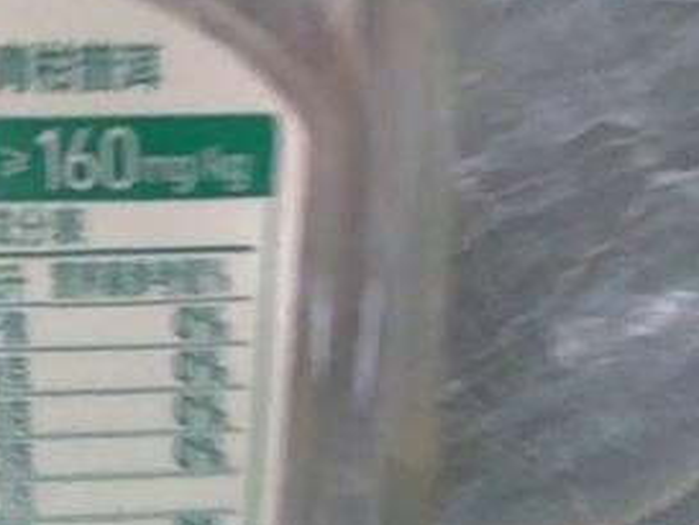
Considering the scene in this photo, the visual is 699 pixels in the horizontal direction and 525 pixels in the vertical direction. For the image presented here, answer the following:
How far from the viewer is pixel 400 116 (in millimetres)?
113

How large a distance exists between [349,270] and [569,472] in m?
0.038

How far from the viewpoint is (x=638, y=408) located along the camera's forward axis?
12.9 centimetres

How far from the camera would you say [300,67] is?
0.357 ft

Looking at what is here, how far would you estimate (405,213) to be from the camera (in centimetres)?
11.6

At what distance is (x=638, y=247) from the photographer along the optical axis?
0.123 m

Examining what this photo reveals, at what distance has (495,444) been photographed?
0.127 metres

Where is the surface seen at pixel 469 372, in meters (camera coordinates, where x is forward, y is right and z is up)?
(0.123, 0.014, -0.013)

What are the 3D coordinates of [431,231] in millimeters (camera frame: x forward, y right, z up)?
(118, 9, 4)

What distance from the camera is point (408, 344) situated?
0.121 metres

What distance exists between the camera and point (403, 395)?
0.122m

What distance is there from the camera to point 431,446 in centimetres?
12.5

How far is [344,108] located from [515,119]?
0.063 ft

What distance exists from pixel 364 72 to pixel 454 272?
0.025 metres

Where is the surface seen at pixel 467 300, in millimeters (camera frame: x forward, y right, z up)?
(121, 13, -4)
